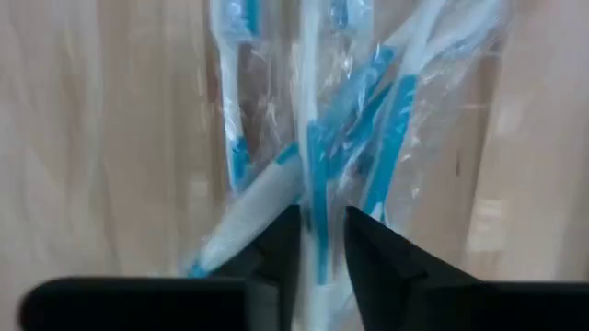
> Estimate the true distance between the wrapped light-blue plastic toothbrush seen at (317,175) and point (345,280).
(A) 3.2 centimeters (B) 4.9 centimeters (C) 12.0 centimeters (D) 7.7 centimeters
B
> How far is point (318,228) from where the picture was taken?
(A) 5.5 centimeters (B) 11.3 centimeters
B
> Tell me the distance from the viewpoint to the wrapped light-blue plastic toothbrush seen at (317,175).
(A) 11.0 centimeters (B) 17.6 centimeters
A
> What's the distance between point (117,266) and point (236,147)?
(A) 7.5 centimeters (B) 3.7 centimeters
A
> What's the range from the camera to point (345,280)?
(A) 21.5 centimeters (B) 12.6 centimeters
B
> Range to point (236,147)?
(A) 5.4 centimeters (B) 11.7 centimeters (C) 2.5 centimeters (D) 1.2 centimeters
B
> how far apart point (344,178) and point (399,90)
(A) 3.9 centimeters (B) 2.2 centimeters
A
